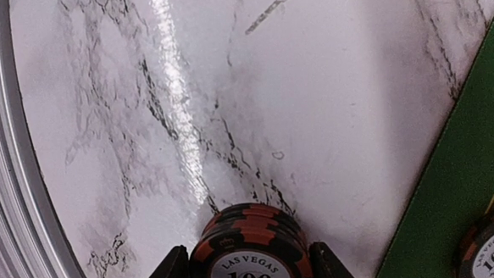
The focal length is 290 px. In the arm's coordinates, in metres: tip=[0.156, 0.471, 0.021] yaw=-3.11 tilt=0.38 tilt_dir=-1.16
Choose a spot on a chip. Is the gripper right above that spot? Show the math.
Chip: at (250, 267)
Spot straight below the gripper: (249, 260)
Error right in the image: about 0.002 m
Error up in the image: about 0.006 m (measured parallel to the ground, though from here the point appears below the landing spot)
Image right, in the arm's axes = (cos(yaw), sin(yaw)) = (cos(-3.11), sin(-3.11)) = (-1.000, -0.032)
Image up, in the arm's axes = (-sin(yaw), cos(yaw)) = (0.032, -1.000)
Move = error right * image right + error up * image up = 0.002 * (-1.000, -0.032) + 0.006 * (0.032, -1.000) = (-0.002, -0.006) m
New position = tip + move = (0.156, 0.471) + (-0.002, -0.006) = (0.154, 0.465) m
Length of the move = sqrt((-0.002)^2 + (-0.006)^2) = 0.006 m
Lined up (within 0.02 m)? 0.006 < 0.02, so yes
